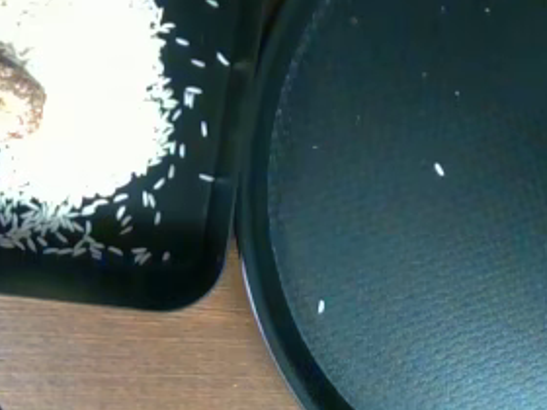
From the viewpoint of this photo, the surface at (63, 47) is 28.3 centimeters away.
The actual distance between the surface at (118, 153) and the surface at (477, 28) is close to 17.9 centimeters.
The camera is separated from the surface at (346, 57) by 29.5 centimeters.
In the real scene, the surface at (346, 57) and the surface at (188, 233) are separated by 11.0 centimeters, point to point.
Judging by eye, the surface at (477, 28) is 29.9 centimeters from the camera.
Seen from the camera, the surface at (118, 153) lies at a depth of 29.1 centimeters.
The surface at (184, 219) is at a depth of 29.8 centimeters.
